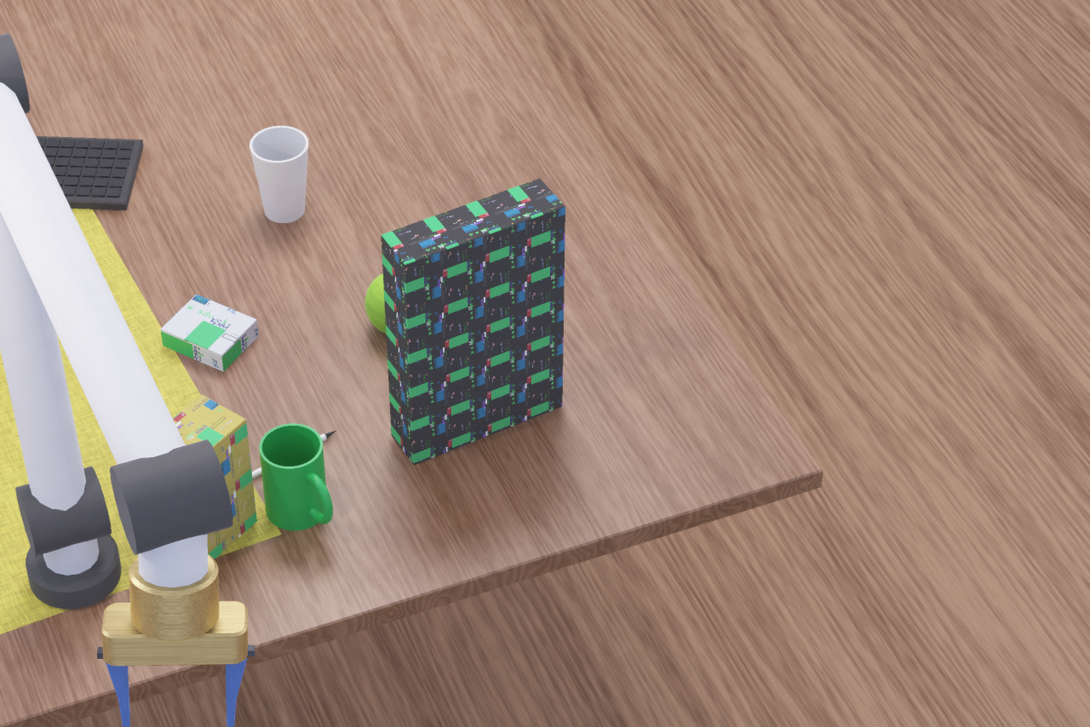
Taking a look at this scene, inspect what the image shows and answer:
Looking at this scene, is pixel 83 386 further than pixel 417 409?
No

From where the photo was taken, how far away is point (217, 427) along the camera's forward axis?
2647mm

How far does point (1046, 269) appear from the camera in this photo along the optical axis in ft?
13.896

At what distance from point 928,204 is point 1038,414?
0.532 meters

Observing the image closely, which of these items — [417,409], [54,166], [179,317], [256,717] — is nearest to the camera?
[417,409]

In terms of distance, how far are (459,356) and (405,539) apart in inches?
8.26

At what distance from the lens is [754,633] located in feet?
11.965

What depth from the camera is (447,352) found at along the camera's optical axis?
2742 millimetres

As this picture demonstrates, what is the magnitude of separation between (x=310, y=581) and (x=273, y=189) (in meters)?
0.601

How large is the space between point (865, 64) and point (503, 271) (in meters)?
2.098

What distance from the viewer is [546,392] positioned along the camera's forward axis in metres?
2.871

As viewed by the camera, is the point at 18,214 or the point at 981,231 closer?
the point at 18,214

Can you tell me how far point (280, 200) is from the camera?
310.8cm

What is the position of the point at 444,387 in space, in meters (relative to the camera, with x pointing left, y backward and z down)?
(0.112, -2.776, 0.027)

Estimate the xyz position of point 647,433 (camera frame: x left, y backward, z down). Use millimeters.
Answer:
(-118, -2871, 81)

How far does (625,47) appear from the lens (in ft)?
15.378

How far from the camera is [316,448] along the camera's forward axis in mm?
2745
